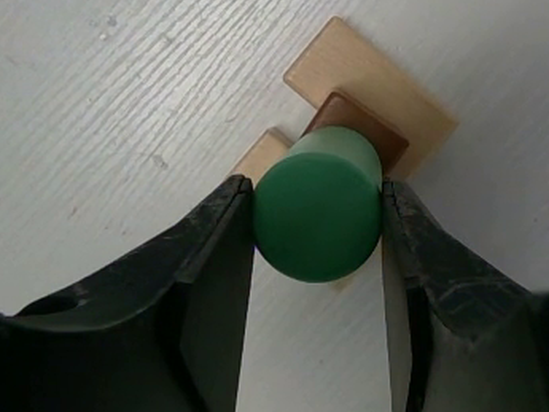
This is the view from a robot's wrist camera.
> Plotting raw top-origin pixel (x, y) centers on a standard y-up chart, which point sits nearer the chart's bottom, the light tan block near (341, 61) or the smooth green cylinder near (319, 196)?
the light tan block
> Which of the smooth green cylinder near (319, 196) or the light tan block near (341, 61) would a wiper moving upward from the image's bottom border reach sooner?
the smooth green cylinder
